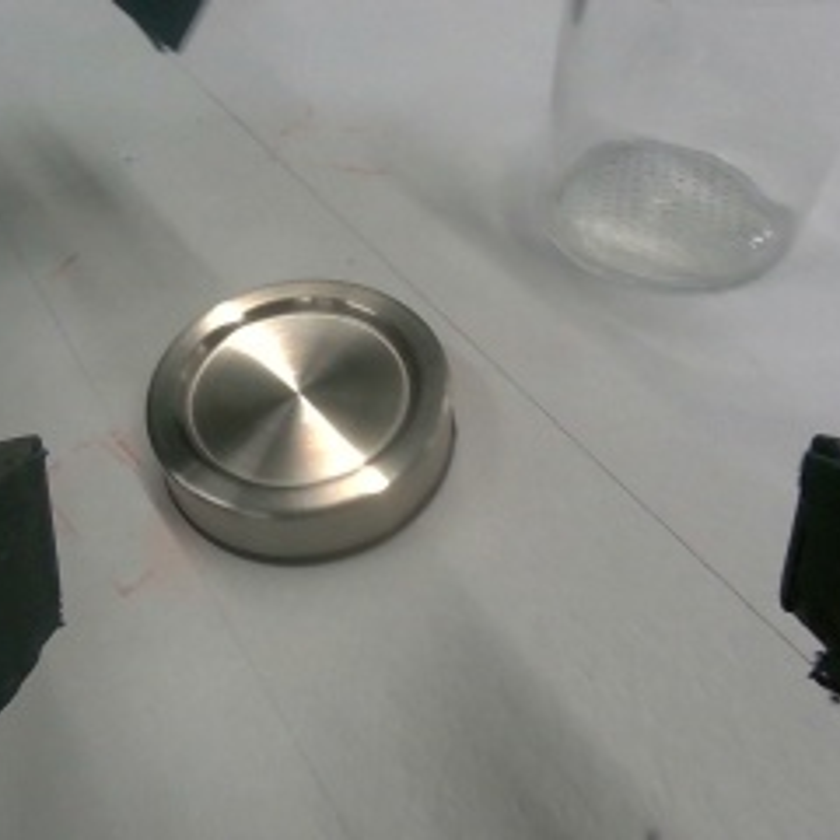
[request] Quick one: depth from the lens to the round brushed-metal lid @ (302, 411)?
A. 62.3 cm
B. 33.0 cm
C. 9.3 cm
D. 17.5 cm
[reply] D. 17.5 cm
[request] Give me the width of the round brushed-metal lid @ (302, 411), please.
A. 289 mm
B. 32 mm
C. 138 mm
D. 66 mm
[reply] D. 66 mm
